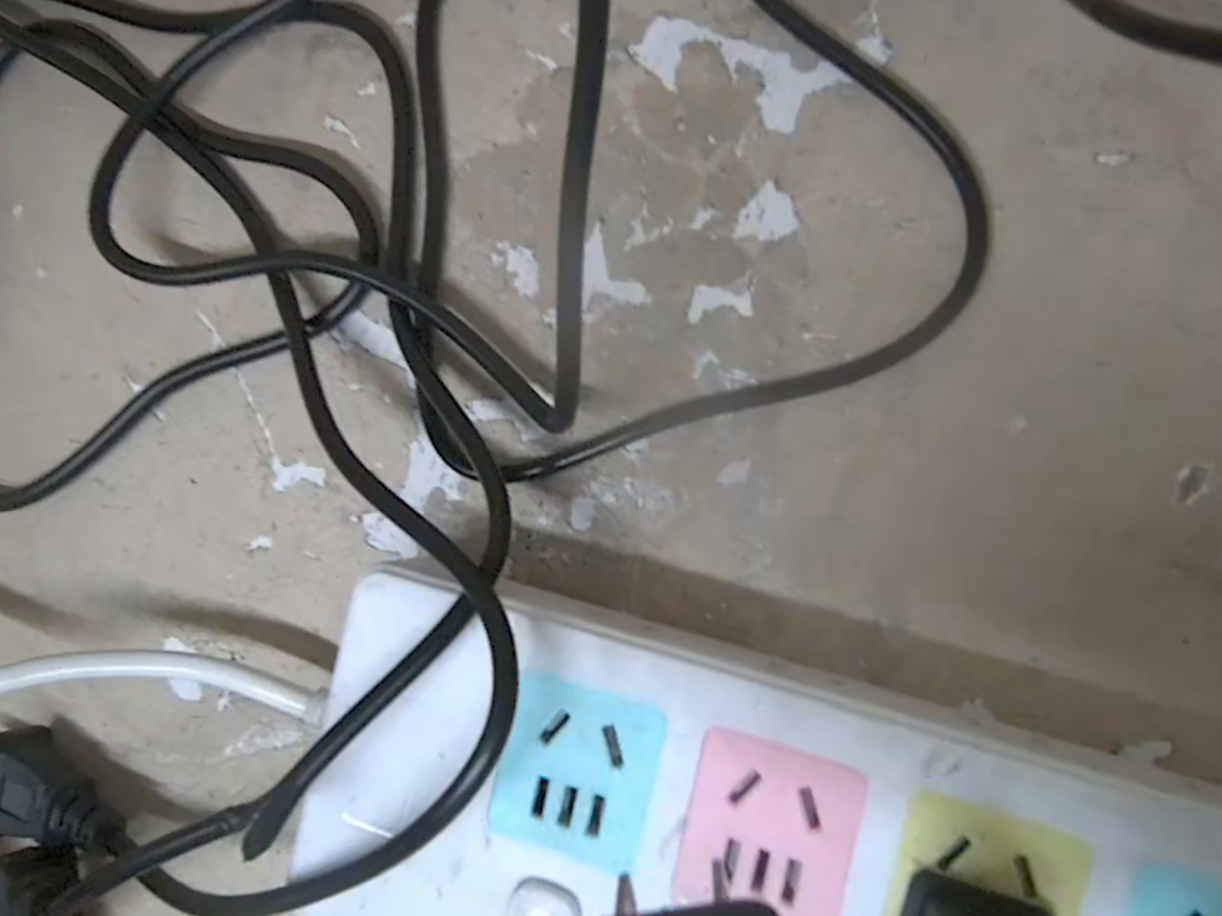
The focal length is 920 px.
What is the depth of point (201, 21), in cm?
25.9
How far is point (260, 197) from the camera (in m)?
0.25
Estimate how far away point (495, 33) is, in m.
0.24
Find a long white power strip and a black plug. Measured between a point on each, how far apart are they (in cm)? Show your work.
Long white power strip: pixel (699, 767), depth: about 18.9 cm
Black plug: pixel (37, 801), depth: about 23.8 cm
Offset in the image plane: about 17.1 cm
Depth offset = 23.8 - 18.9 = 4.9 cm
Total distance = sqrt(offset in the image plane^2 + depth offset^2) = sqrt(17.1^2 + 4.9^2) = 17.8 cm
